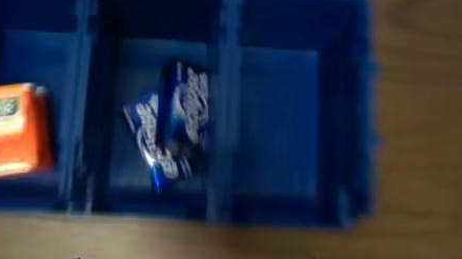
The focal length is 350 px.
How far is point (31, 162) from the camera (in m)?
0.246
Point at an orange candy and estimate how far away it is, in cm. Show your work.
Position in the image: (9, 104)
Opposite edges: (8, 86), (20, 172)
Apparent size = √((20 − 8)² + (172 − 86)²) = 87 px
True size ≈ 6.4 cm
Depth = focal length × true size ÷ apparent size = 350 × 6.4 ÷ 87 = 25.7 cm
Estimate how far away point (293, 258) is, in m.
0.298
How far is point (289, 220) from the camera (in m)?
0.270
